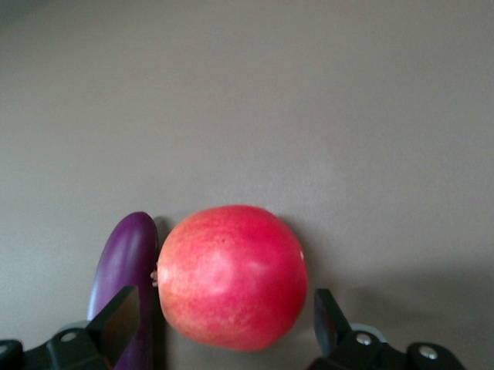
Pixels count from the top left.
Listing them right to left as the camera sees them, which should I name first, the eggplant or the pomegranate?
Options: the eggplant | the pomegranate
the pomegranate
If a divider is placed between the pomegranate and the eggplant, on which side of it in the image does the pomegranate end up, right or left?
Options: left | right
right
